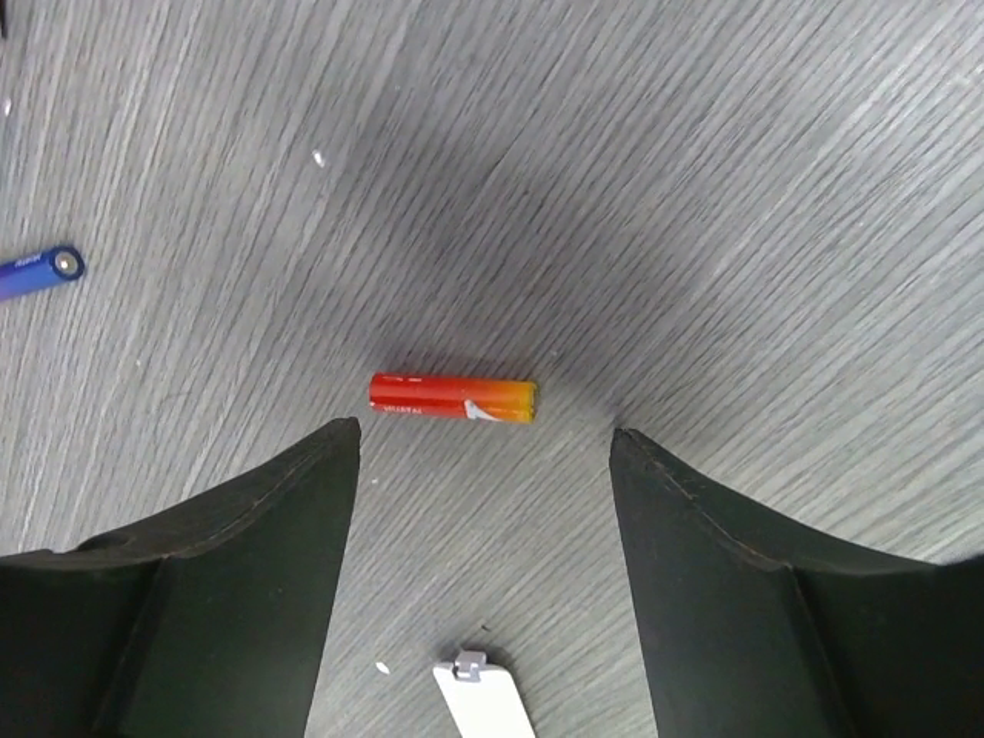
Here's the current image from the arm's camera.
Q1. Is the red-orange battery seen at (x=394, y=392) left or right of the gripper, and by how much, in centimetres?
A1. left by 2.3 cm

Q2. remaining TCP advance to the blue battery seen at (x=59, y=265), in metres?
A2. 0.046 m

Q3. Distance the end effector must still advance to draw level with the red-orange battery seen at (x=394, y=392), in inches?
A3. 0.5 in

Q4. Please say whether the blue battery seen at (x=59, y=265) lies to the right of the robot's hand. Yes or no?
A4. no

